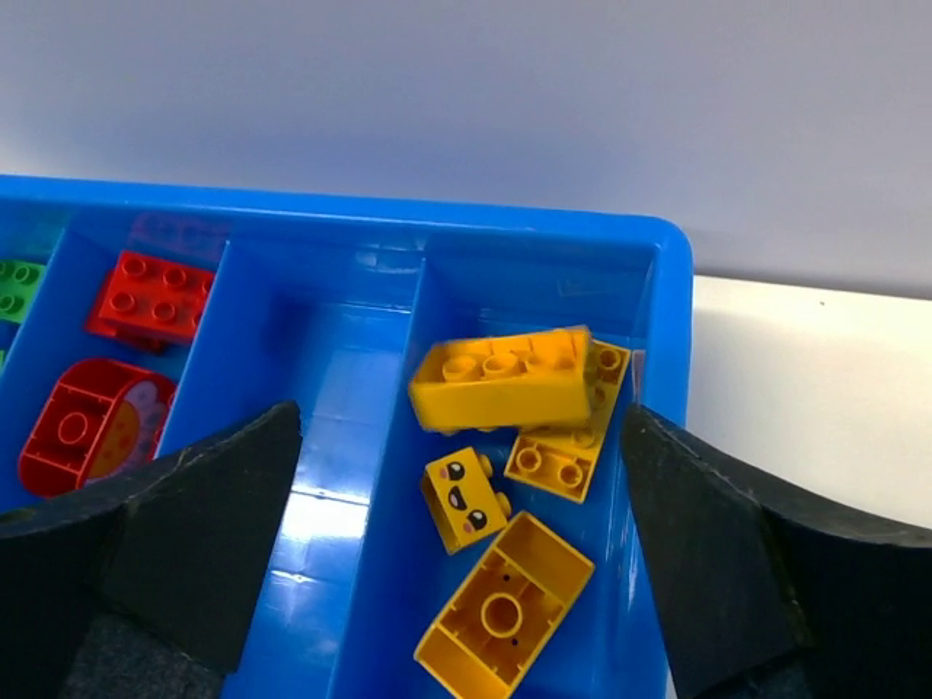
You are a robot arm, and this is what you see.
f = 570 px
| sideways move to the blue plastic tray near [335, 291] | 6.1 centimeters to the left |
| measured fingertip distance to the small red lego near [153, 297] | 16.9 centimeters |
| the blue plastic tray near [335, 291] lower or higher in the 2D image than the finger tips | higher |
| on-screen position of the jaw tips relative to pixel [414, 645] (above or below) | above |
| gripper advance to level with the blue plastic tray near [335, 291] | 10.6 centimeters |
